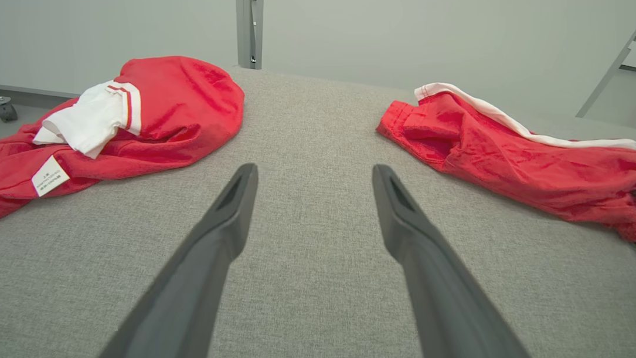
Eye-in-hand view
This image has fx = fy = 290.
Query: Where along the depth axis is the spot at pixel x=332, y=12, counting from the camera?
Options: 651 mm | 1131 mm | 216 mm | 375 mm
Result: 651 mm
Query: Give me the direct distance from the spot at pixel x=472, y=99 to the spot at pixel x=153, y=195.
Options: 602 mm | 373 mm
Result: 373 mm
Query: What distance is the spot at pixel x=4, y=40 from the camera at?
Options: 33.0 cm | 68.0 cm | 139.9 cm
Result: 68.0 cm
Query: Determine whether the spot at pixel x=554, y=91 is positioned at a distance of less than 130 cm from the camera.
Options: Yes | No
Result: Yes
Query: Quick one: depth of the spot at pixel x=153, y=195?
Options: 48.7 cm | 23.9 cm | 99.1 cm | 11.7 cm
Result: 23.9 cm
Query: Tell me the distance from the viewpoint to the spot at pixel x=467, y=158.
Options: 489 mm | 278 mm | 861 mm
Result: 278 mm
